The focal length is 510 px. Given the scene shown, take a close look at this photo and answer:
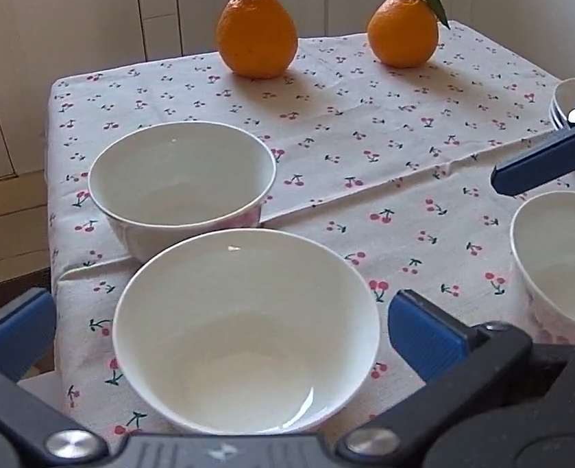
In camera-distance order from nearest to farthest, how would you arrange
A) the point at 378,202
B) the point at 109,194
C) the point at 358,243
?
1. the point at 109,194
2. the point at 358,243
3. the point at 378,202

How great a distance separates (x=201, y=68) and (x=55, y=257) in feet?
0.955

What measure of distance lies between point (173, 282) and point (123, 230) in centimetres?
4.6

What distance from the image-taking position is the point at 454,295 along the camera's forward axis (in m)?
0.293

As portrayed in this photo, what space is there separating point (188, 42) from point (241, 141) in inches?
35.25

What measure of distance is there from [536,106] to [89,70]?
93.3cm

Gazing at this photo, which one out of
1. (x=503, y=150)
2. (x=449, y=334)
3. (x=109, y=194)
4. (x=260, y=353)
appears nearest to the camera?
(x=449, y=334)

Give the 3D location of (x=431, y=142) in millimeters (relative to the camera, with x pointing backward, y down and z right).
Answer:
(-421, -75, 124)

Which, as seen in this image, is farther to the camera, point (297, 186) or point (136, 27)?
point (136, 27)

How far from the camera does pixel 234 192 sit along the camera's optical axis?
0.327 m

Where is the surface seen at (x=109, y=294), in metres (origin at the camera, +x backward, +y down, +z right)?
(-0.279, 0.036, -0.100)

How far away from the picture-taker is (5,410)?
0.223ft

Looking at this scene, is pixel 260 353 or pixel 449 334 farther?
pixel 260 353

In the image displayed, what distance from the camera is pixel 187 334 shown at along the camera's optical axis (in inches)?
9.50

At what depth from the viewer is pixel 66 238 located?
12.42 inches

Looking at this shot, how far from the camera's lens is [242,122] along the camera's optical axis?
0.435m

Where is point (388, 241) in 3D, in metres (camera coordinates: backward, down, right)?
(-0.328, 0.006, 0.066)

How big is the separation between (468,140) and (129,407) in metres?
0.347

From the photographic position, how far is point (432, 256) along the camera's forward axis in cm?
31.7

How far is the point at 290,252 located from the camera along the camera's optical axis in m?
0.248

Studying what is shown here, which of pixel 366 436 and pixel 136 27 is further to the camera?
pixel 136 27

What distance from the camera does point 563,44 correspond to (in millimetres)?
982

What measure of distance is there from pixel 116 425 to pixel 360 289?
130 millimetres
